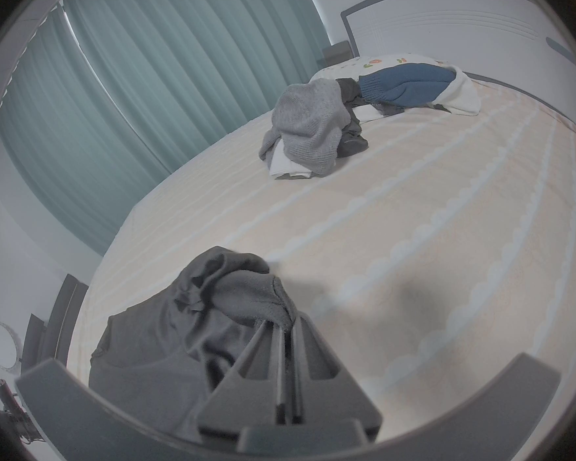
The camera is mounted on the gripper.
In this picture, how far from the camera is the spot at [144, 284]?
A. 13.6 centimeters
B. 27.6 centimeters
B. 27.6 centimeters
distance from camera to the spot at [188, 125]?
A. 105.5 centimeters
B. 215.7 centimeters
A. 105.5 centimeters
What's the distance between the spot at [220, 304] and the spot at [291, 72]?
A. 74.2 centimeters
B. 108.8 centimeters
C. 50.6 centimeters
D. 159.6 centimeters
D. 159.6 centimeters
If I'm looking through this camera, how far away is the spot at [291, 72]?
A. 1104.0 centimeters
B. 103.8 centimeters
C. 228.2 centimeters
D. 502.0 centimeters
B. 103.8 centimeters
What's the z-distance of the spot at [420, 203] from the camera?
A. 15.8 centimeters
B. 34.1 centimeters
A. 15.8 centimeters
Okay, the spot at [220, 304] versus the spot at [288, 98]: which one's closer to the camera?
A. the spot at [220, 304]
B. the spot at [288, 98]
A. the spot at [220, 304]
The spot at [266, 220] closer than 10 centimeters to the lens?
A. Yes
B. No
B. No
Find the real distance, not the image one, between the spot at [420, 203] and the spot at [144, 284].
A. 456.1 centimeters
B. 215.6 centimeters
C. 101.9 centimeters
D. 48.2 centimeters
D. 48.2 centimeters
